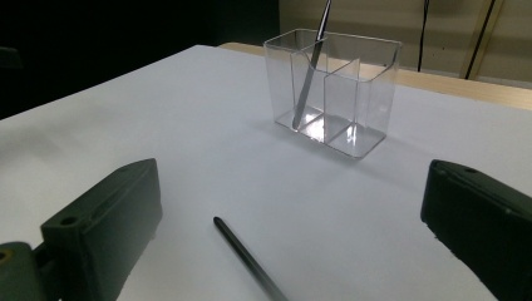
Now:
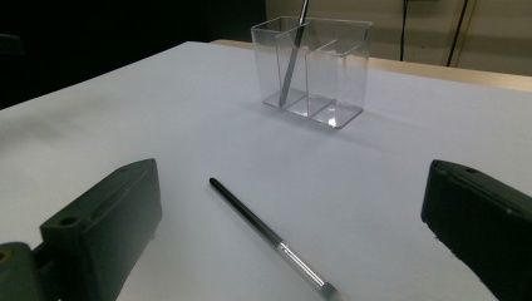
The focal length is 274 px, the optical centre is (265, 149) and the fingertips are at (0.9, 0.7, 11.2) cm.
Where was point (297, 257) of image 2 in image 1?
out of view
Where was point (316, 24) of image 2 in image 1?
[336, 39]
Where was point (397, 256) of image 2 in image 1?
out of view
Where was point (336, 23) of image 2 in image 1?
[360, 39]
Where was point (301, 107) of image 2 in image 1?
[317, 130]
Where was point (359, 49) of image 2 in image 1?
[386, 74]
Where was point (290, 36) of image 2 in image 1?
[306, 54]
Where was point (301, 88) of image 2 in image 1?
[317, 107]
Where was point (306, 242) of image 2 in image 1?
out of view
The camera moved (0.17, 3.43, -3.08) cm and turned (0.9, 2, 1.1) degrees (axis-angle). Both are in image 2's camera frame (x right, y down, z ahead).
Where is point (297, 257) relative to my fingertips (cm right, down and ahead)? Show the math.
Same point in image 1: out of view, so can't triangulate
Depth ≈ 18.9 cm
Right of the camera = (x - centre x) × depth / focal length = (297 - 265) × 18.9 / 274 = 2.2 cm
Down from the camera = (y - centre y) × depth / focal length = (257 - 149) × 18.9 / 274 = 7.4 cm
From the fingertips = (right, down, depth) - fingertips = (2.2, 7.4, 18.9) - (0.9, 0.7, 11.2) = (1.3, 6.7, 7.7) cm
Between the fingers? no
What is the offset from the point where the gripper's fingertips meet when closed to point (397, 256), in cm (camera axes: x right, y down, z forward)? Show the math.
Same point in image 1: out of view, so can't triangulate
Depth ≈ 18.0 cm
Right of the camera = (x - centre x) × depth / focal length = (397 - 265) × 18.0 / 274 = 8.7 cm
Down from the camera = (y - centre y) × depth / focal length = (256 - 149) × 18.0 / 274 = 7.0 cm
From the fingertips = (right, down, depth) - fingertips = (8.7, 7.0, 18.0) - (0.9, 0.7, 11.2) = (7.8, 6.3, 6.8) cm
Between the fingers? no
